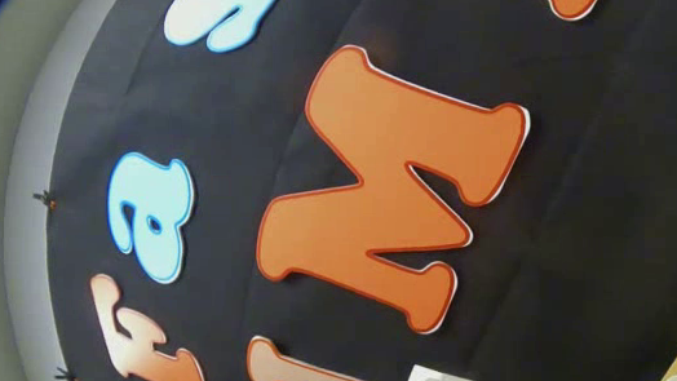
The point at (x=591, y=274) lies at roughly 48.1 centimeters from the camera.
The distance from the camera to the point at (x=271, y=93) is 57.9 centimeters.
From the look of it, the point at (x=664, y=209) is 43.9 centimeters from the camera.
Measured from the camera, the point at (x=452, y=116) is 51.3 centimeters away.
In camera coordinates, the point at (x=551, y=0) has a depth of 46.0 centimeters.
The z-distance from the camera to the point at (x=295, y=82) is 56.8 centimeters.
The point at (x=607, y=4) is at a depth of 43.6 centimeters.
